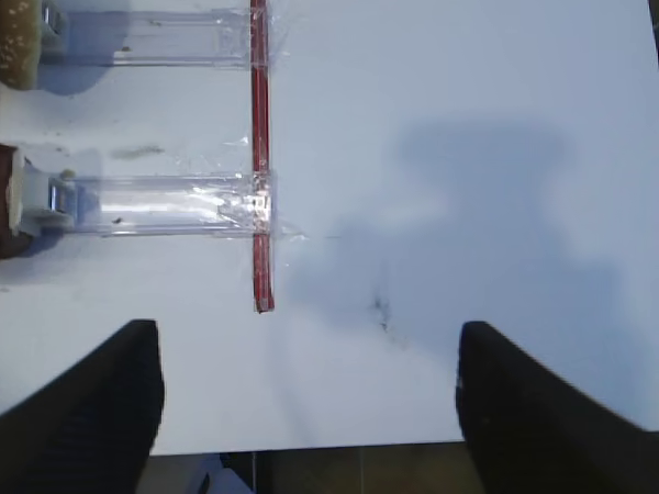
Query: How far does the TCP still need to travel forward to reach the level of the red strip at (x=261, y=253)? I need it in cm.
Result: 19.0 cm
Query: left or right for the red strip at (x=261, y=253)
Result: Left
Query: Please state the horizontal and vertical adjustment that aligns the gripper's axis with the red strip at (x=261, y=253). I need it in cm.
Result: 2.8 cm left, 6.5 cm down
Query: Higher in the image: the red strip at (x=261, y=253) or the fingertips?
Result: The red strip at (x=261, y=253)
